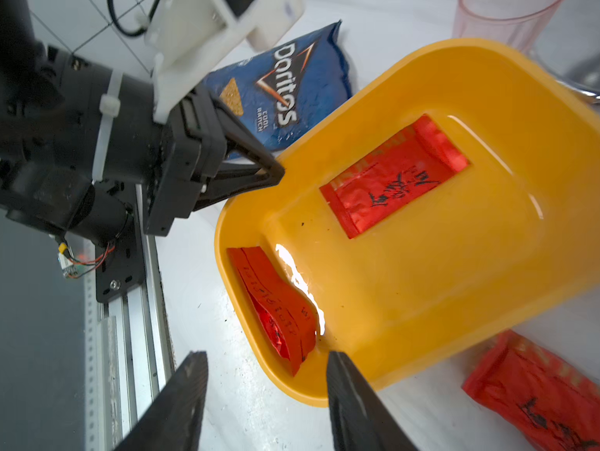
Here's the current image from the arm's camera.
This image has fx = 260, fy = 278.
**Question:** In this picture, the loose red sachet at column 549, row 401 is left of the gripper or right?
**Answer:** right

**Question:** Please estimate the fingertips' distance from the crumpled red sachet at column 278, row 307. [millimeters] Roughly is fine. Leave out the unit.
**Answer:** 128

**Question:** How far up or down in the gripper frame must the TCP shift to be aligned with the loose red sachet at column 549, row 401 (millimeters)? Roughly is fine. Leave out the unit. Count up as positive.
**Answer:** -84

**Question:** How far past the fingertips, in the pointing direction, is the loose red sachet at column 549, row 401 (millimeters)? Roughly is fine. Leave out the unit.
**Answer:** 39

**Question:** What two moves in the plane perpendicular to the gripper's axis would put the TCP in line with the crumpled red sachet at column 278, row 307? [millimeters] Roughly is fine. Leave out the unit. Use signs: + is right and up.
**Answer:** 7, -75

